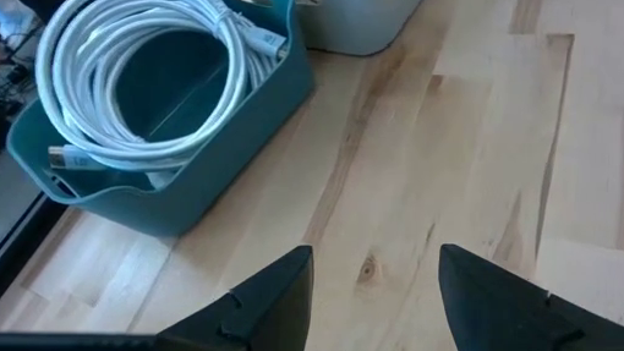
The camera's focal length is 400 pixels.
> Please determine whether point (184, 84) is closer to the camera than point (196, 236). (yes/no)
No.
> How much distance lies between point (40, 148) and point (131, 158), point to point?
7.5 centimeters.
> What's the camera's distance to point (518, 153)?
22.8 centimeters.
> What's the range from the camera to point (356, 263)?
22.8 centimeters.
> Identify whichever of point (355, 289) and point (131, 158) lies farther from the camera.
Point (131, 158).
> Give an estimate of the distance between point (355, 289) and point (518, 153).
12.5 centimeters.
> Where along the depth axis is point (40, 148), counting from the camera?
28.6 centimeters.
